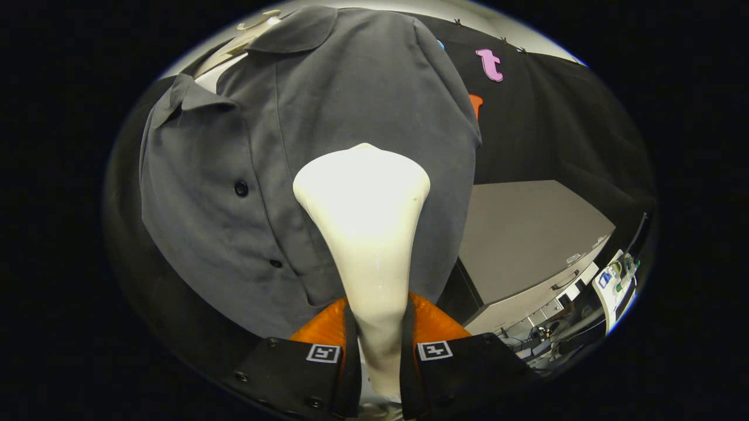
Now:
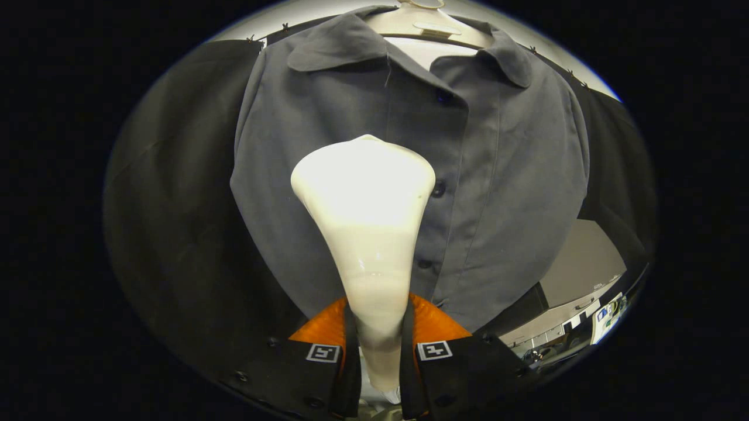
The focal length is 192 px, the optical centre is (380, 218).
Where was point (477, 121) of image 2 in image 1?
[251, 113]
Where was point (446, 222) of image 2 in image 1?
[260, 219]
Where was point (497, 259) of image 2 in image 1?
hidden
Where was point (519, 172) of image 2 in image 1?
[322, 140]
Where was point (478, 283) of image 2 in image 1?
hidden
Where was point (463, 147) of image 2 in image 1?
[243, 142]
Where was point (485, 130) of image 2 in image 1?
[261, 116]
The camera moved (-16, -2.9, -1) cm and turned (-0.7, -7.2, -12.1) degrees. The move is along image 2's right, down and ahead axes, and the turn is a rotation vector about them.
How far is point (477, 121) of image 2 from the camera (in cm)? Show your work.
In image 1: (251, 113)
Lens distortion: too large to triangulate
Depth by eye ≈ 13.5 cm
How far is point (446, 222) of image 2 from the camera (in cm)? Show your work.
In image 1: (260, 219)
Lens distortion: too large to triangulate
Depth by eye ≈ 18.7 cm
